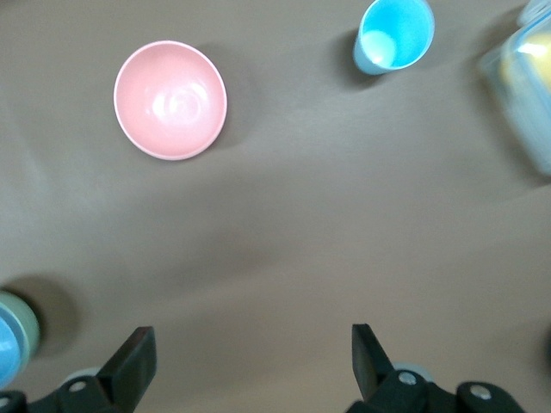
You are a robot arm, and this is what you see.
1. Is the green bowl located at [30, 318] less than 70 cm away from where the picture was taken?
Yes.
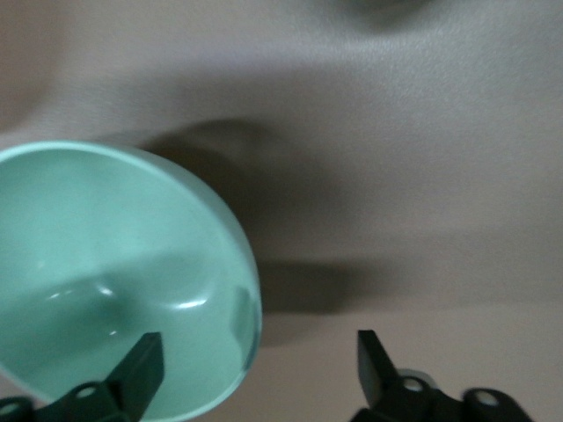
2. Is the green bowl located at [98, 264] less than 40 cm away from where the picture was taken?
Yes.
